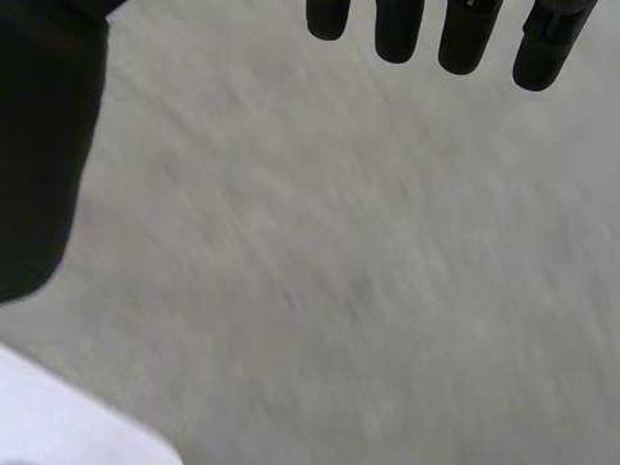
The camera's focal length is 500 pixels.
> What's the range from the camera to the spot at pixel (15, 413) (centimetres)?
43.3 centimetres
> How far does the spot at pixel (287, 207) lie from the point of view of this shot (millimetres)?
559 millimetres
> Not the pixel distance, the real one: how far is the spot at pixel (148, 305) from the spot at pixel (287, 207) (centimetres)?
18.7 centimetres
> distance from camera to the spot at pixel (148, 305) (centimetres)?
54.3 centimetres
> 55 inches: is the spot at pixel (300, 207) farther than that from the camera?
no
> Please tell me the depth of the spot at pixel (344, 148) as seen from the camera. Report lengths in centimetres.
56.3 centimetres
